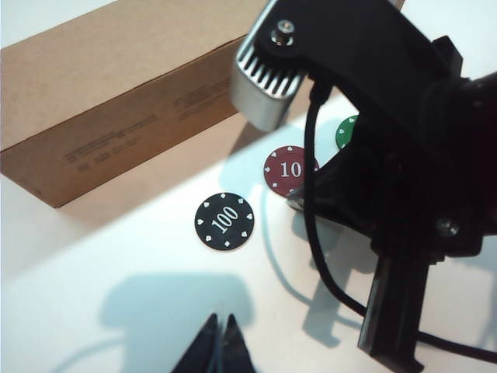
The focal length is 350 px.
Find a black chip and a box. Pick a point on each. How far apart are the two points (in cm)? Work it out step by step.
Black chip: pixel (225, 215), depth ≈ 22.7 cm
Box: pixel (111, 87), depth ≈ 18.4 cm
Offset across the image ≈ 9.0 cm
Depth offset = 22.7 − 18.4 = 4.3 cm
Distance = √(offset across the image² + depth offset²) = √(9.0² + 4.3²) = 10.0 cm
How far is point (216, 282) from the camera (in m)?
0.21
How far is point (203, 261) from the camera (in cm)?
21.8
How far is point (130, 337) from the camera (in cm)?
20.1
